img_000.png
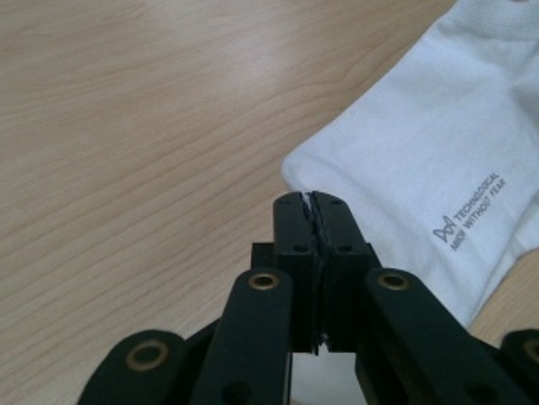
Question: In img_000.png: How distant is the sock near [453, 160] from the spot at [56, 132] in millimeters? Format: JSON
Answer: {"result_mm": 208}

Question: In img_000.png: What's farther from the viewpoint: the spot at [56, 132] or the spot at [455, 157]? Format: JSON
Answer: {"result": "spot at [56, 132]"}

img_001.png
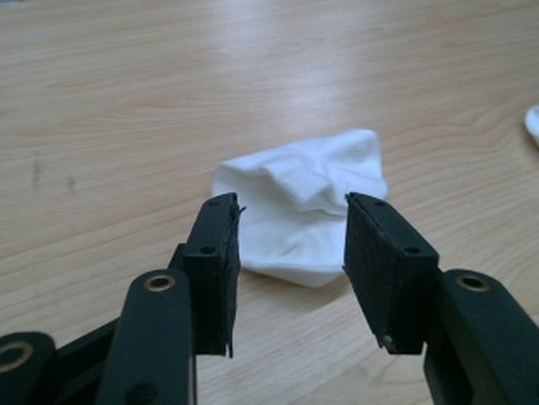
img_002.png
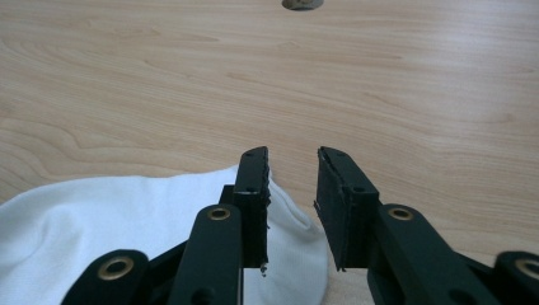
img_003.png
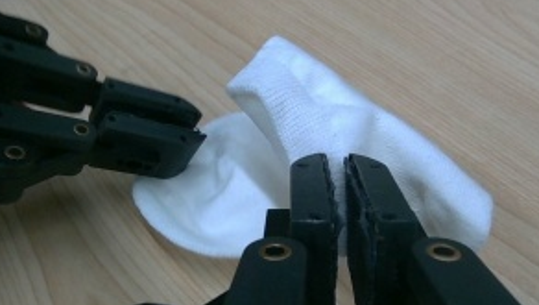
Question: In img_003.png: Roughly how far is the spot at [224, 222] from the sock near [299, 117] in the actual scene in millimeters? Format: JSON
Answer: {"result_mm": 58}

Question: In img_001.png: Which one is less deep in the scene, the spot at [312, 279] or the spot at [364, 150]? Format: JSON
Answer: {"result": "spot at [312, 279]"}

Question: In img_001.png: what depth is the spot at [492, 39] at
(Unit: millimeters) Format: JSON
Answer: {"result_mm": 381}

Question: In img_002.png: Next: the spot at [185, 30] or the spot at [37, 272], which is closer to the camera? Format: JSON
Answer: {"result": "spot at [37, 272]"}

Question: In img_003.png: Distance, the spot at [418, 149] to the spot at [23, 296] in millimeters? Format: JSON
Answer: {"result_mm": 153}

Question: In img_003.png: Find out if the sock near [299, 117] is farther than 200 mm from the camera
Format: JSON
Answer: {"result": false}

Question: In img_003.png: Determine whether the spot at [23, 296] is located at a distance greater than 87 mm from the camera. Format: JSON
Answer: {"result": true}

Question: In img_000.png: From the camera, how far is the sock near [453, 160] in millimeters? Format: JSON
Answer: {"result_mm": 158}

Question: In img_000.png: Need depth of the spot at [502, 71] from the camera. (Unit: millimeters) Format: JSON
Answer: {"result_mm": 157}

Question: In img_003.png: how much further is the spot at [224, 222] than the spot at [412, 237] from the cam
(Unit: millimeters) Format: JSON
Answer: {"result_mm": 68}

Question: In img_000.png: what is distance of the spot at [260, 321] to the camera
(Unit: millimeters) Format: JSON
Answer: {"result_mm": 61}

